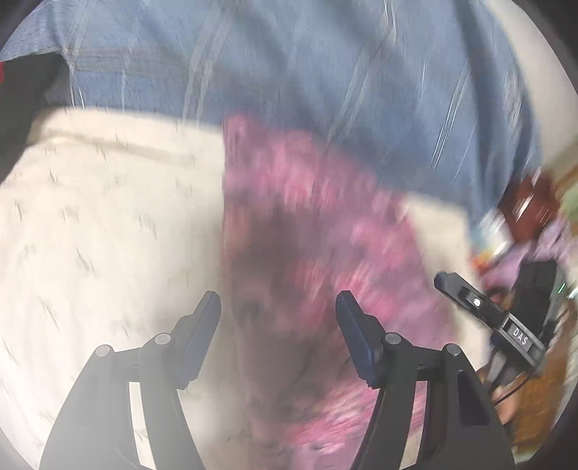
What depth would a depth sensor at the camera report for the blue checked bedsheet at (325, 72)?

0.183 m.

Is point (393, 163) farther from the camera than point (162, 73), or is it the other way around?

Point (393, 163).

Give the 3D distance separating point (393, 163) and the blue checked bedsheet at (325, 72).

0.169 m.

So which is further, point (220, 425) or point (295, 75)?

Point (295, 75).

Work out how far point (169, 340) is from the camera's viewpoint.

0.069 m.

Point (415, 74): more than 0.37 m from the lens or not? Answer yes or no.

No.

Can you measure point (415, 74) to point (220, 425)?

0.407 m.

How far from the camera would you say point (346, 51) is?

0.165 m.

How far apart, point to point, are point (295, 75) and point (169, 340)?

0.241 m.

